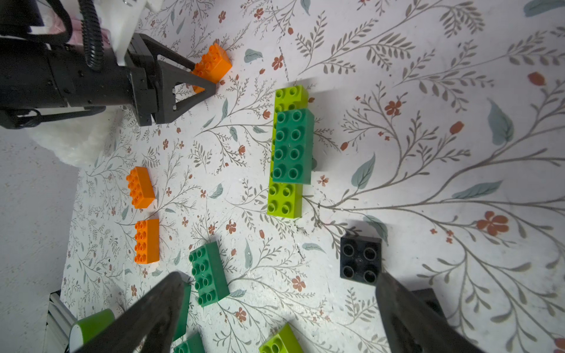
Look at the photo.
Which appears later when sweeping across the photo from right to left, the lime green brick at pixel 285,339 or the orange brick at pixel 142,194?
the orange brick
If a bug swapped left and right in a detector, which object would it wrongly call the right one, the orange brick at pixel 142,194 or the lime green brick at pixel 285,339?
the orange brick
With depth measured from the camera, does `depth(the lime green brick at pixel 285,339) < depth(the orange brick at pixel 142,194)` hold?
yes
